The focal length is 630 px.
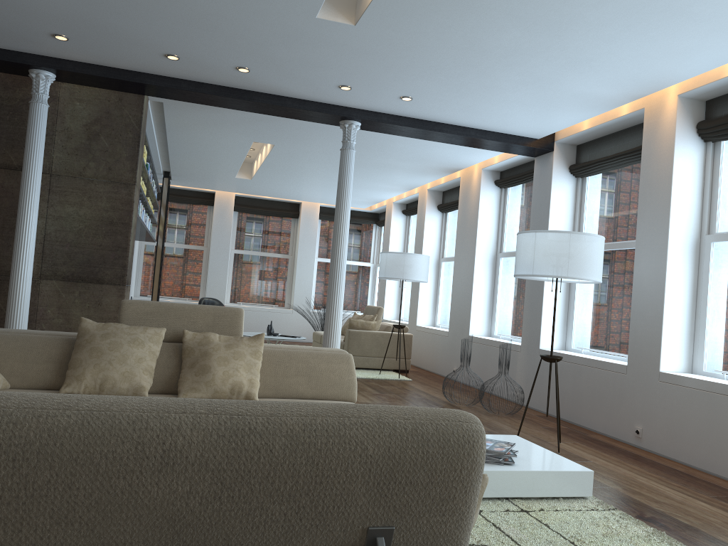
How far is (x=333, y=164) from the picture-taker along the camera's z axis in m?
9.33

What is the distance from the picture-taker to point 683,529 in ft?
11.0

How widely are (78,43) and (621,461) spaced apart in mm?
5509

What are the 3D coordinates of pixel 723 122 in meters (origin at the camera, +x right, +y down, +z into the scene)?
(2.90, -1.21, 5.08)

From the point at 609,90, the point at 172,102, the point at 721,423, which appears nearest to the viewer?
the point at 721,423

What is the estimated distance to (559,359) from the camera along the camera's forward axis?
510cm

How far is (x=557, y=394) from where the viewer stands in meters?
5.03

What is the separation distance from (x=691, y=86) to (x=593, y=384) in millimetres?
2779

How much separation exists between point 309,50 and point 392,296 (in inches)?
311

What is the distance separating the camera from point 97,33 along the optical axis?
16.4 feet

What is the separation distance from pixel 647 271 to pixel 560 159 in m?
2.07

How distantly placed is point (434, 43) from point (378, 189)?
6492 millimetres

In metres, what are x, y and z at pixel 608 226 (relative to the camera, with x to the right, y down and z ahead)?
(2.56, -0.49, 6.62)

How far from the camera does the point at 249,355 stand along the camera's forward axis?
3.98 meters

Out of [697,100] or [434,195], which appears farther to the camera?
[434,195]

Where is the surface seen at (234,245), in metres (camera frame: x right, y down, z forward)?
(-2.77, -0.59, 13.53)

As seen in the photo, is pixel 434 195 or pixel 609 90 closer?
pixel 609 90

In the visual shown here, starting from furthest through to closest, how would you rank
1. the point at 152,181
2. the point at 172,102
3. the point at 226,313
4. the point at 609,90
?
the point at 152,181 > the point at 172,102 > the point at 609,90 > the point at 226,313

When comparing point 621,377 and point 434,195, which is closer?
point 621,377

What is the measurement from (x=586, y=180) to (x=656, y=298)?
6.94 ft

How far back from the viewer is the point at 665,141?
213 inches

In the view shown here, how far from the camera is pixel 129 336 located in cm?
381

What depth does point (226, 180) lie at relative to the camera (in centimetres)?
1152
